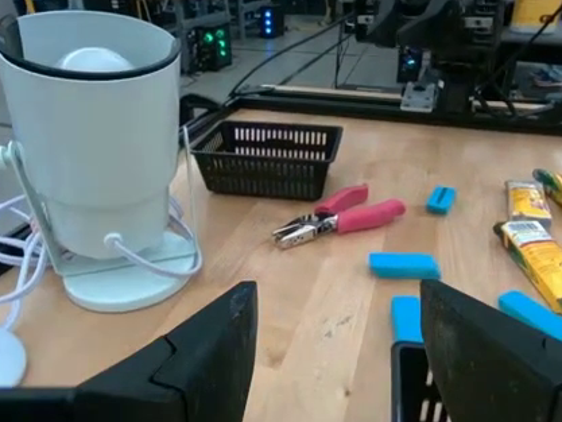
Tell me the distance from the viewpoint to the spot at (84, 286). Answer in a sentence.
The spot at (84, 286) lies at roughly 34.6 centimetres from the camera.

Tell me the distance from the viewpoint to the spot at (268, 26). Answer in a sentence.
The spot at (268, 26) lies at roughly 490.9 centimetres from the camera.

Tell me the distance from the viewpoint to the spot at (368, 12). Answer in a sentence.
The spot at (368, 12) lies at roughly 54.2 centimetres from the camera.

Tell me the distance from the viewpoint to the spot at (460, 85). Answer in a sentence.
The spot at (460, 85) lies at roughly 69.6 centimetres from the camera.

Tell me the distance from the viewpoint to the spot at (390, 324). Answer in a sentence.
The spot at (390, 324) lies at roughly 31.7 centimetres from the camera.

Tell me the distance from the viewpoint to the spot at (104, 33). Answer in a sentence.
The spot at (104, 33) lies at roughly 31.8 centimetres from the camera.

